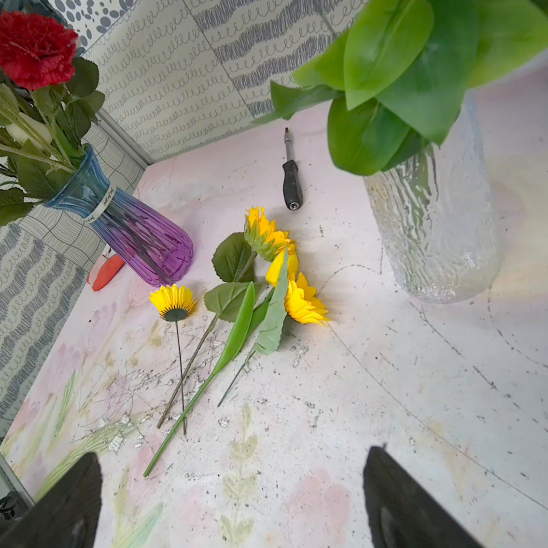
Robot, how far forward along the approach axis is the screwdriver from your fingertips?
=> 409 mm
Which one's closer to my fingers, the leaf at (391, 29) or the purple vase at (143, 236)?
=> the leaf
Which way, and how far, should the hand shift sideways to be centered on the screwdriver?
=> right 87 mm
